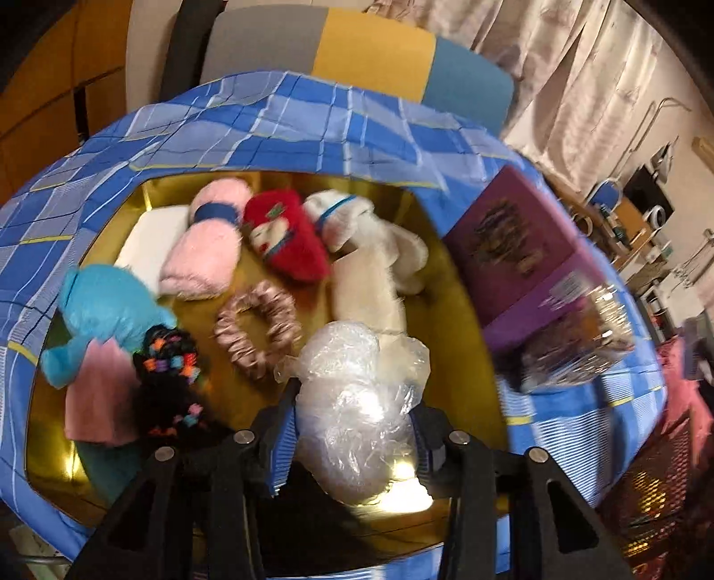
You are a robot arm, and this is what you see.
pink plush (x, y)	<205, 250>
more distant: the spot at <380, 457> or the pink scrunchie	the pink scrunchie
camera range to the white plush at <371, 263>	19 cm
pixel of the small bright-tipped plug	small bright-tipped plug not found
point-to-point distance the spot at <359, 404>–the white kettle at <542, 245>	can't see any white kettle
